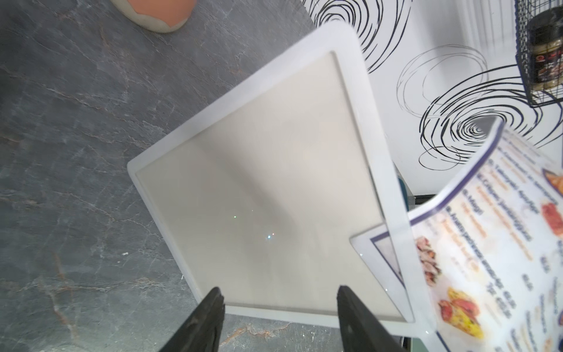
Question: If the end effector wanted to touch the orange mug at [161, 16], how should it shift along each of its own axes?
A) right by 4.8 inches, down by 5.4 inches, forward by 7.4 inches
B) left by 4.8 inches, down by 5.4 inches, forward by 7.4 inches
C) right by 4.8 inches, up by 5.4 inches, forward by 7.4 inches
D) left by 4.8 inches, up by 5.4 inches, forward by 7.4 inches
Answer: D

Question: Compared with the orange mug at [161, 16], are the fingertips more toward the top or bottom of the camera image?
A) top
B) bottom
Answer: B

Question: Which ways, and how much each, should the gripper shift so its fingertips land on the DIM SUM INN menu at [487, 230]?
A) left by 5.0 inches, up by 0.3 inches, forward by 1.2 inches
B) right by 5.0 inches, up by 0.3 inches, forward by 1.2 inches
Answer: B

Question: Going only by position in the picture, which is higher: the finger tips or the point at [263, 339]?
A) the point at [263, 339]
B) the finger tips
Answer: B

